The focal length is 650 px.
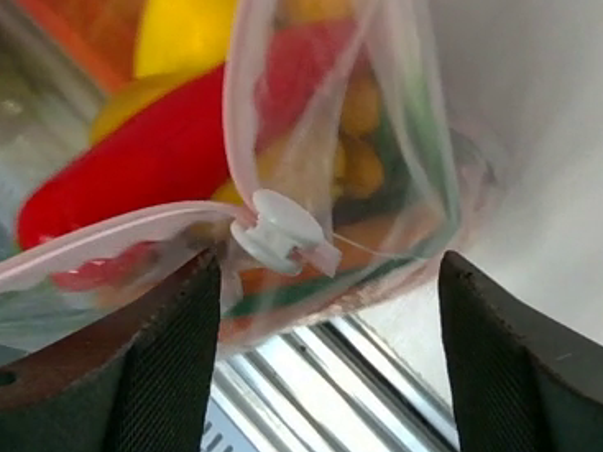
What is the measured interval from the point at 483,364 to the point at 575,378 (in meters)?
0.015

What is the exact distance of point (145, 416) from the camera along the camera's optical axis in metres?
0.084

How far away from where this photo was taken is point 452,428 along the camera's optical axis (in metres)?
0.117

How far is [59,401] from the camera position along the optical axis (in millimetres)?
73

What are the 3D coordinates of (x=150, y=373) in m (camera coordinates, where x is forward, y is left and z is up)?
(0.089, 0.021, -0.020)

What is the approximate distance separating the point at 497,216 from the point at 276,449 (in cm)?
21.8

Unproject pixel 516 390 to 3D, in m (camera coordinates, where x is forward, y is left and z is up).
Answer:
(0.082, -0.028, -0.021)

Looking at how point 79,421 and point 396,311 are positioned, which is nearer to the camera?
point 79,421

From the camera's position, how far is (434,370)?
1.330 ft

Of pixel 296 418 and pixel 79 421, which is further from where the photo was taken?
pixel 296 418

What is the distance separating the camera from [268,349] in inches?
17.75

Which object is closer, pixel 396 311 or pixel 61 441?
pixel 61 441

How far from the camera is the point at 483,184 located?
0.394m

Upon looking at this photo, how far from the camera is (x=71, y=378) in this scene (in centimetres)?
8.5

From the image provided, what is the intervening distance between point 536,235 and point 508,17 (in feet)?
0.447

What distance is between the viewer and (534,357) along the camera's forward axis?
0.299 feet

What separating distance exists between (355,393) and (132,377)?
354mm

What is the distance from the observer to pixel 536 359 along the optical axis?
0.090 metres

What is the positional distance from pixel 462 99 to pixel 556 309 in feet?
0.463

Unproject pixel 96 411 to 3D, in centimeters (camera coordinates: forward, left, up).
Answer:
(7.0, 2.2, -2.0)

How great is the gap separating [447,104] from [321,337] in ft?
0.575
